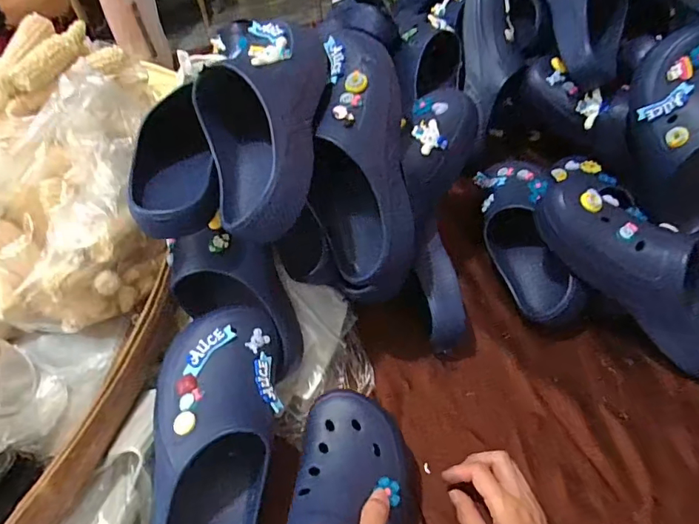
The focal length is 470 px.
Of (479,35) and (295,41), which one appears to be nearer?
(295,41)

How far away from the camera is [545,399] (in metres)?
0.552

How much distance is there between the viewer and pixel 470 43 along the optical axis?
0.751 metres

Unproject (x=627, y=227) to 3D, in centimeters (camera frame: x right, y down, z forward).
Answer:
(30.5, -3.8, 51.8)

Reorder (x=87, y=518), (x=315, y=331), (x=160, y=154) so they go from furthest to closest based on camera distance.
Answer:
(x=315, y=331) > (x=160, y=154) > (x=87, y=518)

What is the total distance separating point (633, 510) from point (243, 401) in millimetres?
402

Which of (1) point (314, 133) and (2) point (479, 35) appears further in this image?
(2) point (479, 35)

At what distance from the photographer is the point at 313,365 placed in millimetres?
584

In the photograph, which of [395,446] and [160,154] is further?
[160,154]

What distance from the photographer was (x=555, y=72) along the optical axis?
725 mm

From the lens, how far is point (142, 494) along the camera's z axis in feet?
1.519

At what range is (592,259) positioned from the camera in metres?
0.544

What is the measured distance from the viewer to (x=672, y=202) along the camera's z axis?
65.2cm

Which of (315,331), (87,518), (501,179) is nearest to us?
(87,518)

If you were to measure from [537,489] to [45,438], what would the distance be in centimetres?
53.2

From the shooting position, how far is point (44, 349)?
612 millimetres

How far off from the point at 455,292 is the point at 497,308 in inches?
4.52

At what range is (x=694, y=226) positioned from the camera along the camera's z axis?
669mm

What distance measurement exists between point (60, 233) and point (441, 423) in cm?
47.8

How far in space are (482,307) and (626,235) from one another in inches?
7.97

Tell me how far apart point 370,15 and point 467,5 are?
0.157 metres

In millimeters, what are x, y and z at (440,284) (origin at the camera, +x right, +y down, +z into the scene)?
(109, 27, 566)

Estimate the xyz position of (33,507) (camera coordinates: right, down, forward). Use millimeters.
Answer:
(-276, 215, 413)
